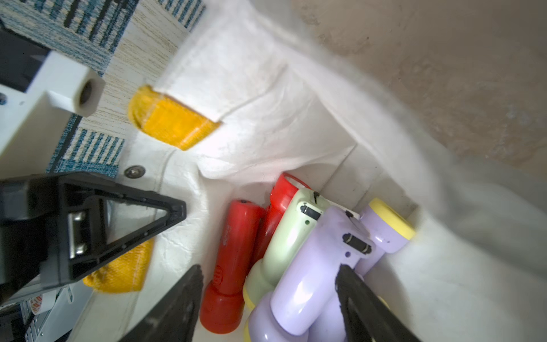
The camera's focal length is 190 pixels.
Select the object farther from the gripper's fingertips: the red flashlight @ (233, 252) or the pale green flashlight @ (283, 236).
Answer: The red flashlight
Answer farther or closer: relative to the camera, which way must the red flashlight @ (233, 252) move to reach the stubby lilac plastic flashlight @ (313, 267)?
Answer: Closer
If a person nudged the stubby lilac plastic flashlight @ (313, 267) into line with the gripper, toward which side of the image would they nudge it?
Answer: Left
